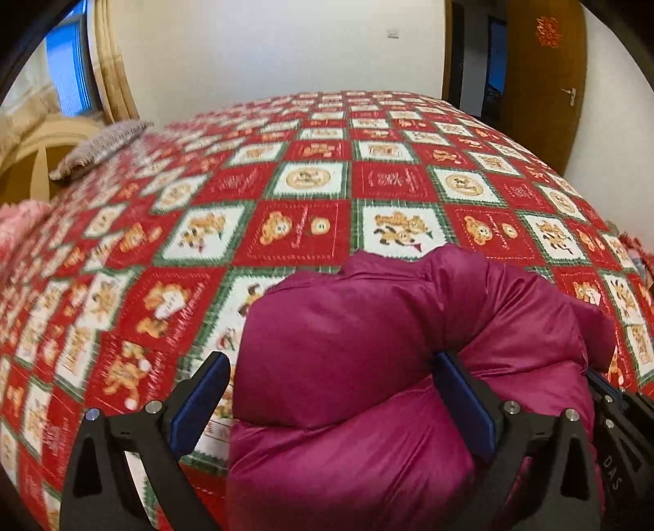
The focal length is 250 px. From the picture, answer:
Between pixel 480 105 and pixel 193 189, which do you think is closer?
pixel 193 189

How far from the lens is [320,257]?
0.149m

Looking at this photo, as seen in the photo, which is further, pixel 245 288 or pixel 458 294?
pixel 245 288

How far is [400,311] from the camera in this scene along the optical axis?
0.094 metres

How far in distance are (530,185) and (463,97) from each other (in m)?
3.263

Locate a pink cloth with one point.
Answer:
(21, 225)

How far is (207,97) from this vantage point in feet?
3.836

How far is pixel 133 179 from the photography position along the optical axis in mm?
292

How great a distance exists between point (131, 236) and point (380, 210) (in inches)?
9.04

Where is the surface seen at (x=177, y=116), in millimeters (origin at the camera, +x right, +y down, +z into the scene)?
(-1039, -1136, 1209)

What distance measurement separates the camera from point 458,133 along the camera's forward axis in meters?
0.332

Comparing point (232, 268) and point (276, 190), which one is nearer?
point (232, 268)

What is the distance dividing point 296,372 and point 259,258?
88 millimetres

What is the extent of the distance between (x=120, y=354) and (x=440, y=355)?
180 mm

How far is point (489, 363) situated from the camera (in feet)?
0.318

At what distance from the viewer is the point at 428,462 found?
0.227 ft

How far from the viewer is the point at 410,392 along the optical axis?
9.7 cm

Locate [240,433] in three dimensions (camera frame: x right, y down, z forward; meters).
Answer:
(-0.037, 0.062, 0.086)

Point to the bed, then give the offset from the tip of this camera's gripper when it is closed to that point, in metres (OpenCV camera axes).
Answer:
(311, 180), offset (-0.016, -0.124, 0.078)
